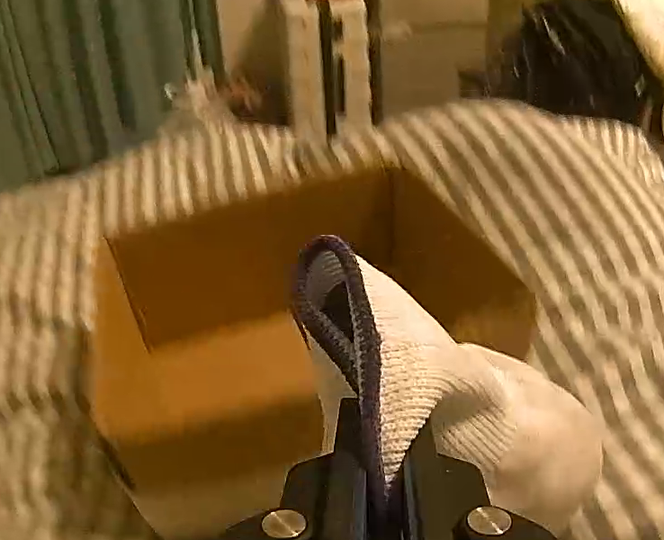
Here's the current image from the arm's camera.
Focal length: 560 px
> Give the pixel coordinates of the open cardboard box.
(219,344)
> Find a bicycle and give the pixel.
I don't see a bicycle.
> How far back from the lens is pixel (550,354) in millimetres?
About 337 millimetres
